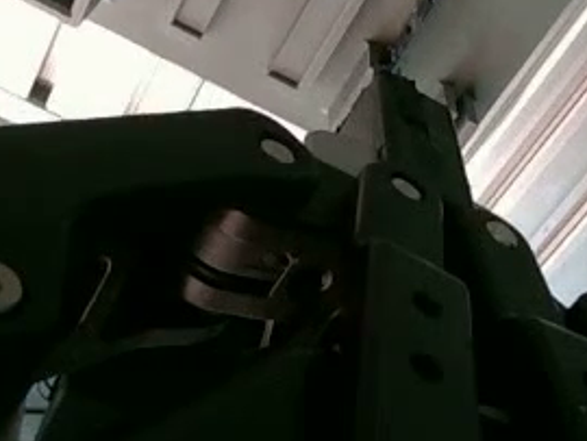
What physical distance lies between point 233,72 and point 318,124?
0.140 feet

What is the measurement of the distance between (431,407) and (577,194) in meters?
0.327

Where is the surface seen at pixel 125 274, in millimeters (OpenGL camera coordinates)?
(-21, -7, -109)

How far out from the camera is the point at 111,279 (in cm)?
10.6

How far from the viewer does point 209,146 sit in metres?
0.112

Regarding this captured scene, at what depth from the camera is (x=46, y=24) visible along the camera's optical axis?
0.362m

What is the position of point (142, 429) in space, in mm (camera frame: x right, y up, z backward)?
(-13, -18, -75)

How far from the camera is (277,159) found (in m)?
0.116

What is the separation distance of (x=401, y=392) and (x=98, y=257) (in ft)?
0.131

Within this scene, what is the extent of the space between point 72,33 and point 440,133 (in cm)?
24.8

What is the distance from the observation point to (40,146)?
0.098 meters

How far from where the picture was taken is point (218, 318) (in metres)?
0.115

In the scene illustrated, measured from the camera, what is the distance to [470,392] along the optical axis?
0.287 feet

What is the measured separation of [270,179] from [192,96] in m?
0.272

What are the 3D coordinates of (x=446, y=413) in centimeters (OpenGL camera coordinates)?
(1.5, -1.9, -8.3)

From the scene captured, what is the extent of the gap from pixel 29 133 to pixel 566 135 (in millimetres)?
311

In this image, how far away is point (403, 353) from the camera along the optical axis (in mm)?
88

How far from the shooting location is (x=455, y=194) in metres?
0.136
